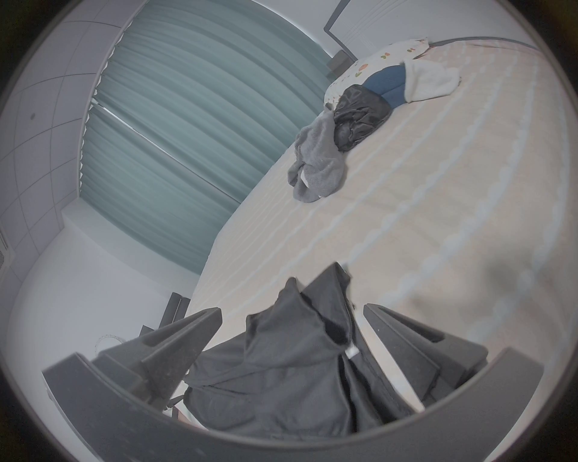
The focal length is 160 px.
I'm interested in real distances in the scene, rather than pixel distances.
[INFO] direct distance the point at (239, 194)–the point at (421, 192): 65 inches
[INFO] the point at (421, 192) observed depth: 6 inches
[INFO] measured depth of the point at (182, 280): 84 inches
